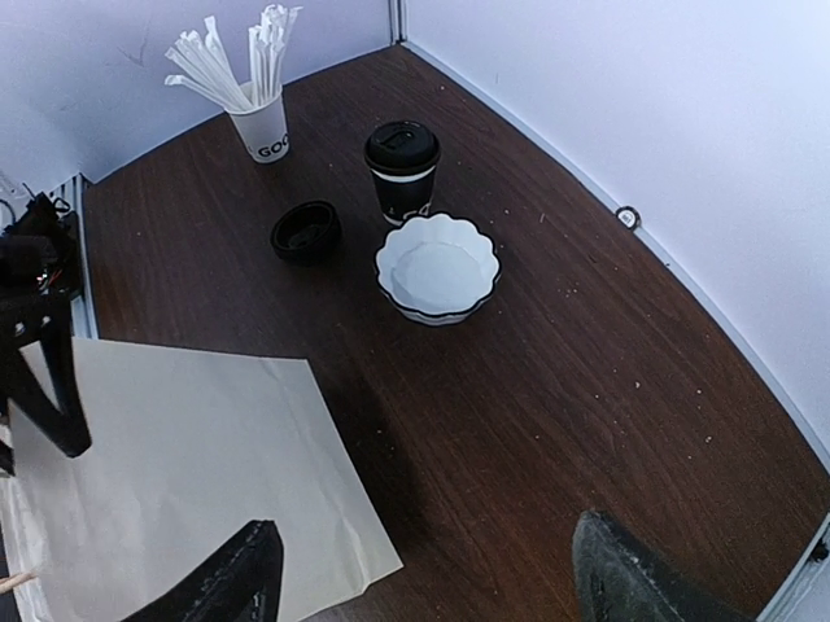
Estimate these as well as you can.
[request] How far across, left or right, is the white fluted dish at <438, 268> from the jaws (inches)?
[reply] Right: 0.7 in
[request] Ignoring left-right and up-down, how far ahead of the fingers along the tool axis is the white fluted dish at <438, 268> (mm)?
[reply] About 431 mm
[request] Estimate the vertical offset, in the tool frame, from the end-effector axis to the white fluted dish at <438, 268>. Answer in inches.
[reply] Down: 3.1 in
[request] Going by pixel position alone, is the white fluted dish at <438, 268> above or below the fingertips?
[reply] Above
